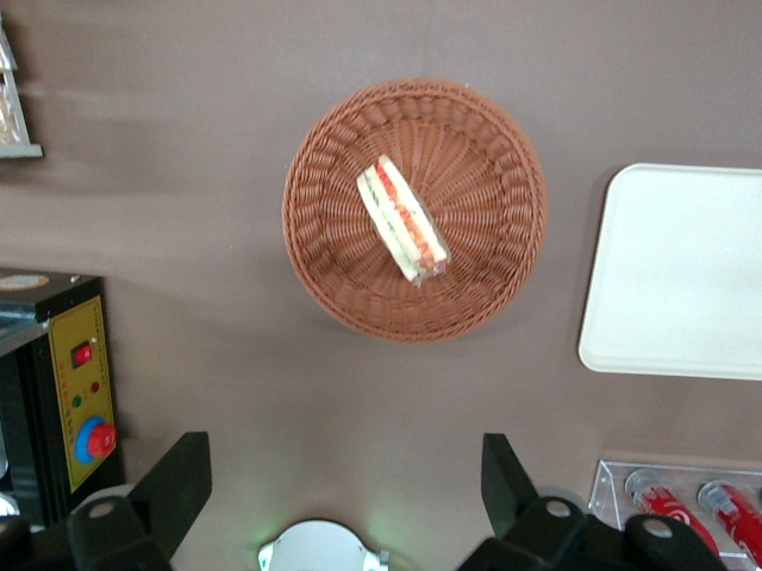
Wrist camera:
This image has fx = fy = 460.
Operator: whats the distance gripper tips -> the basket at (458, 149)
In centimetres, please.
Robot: about 43.7 cm
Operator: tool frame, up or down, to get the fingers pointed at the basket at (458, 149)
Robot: up
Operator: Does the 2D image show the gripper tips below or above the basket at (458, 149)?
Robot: below
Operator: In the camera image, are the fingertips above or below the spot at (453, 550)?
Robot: above
